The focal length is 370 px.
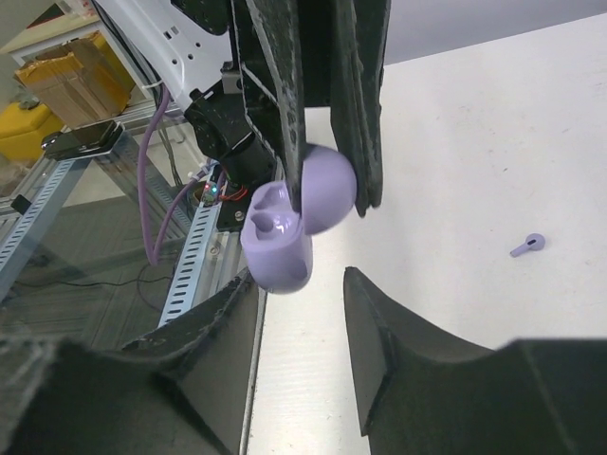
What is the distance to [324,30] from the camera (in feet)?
0.509

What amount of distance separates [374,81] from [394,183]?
1.105 feet

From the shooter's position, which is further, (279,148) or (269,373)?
(269,373)

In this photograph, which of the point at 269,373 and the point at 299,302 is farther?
the point at 299,302

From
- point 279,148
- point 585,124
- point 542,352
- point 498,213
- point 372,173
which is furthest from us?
point 585,124

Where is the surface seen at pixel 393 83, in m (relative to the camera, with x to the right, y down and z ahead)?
(0.139, -0.231, 0.580)

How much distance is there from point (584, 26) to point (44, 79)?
96.6 cm

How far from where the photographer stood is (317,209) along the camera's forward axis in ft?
0.365

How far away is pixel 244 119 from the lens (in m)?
0.437

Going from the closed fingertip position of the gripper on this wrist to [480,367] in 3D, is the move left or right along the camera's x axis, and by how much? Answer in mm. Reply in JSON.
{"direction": "right", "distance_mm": 22}

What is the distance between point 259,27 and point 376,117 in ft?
0.163

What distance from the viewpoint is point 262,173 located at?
1.655 feet

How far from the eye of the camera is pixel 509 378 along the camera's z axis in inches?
1.47

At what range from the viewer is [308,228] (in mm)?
114

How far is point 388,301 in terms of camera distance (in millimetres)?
104

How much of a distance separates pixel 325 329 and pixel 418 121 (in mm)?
318

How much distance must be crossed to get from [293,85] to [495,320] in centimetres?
28.8

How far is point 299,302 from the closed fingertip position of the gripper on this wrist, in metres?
0.242

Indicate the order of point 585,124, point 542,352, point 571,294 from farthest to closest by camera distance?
point 585,124
point 571,294
point 542,352

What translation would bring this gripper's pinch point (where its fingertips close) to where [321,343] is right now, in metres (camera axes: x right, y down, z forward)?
(0.017, 0.090, 0.201)

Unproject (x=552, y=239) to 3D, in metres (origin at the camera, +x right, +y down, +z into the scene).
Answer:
(0.235, 0.009, 0.347)

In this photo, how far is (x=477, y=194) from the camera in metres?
0.404

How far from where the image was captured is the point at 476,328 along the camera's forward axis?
0.317 m

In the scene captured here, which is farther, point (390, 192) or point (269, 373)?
point (390, 192)

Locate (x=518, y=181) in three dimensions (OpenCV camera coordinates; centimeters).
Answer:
(23.2, -5.3, 39.9)

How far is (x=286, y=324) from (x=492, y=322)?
0.190 m

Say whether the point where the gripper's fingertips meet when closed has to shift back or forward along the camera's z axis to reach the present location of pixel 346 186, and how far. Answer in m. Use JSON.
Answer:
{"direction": "back", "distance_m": 0.034}
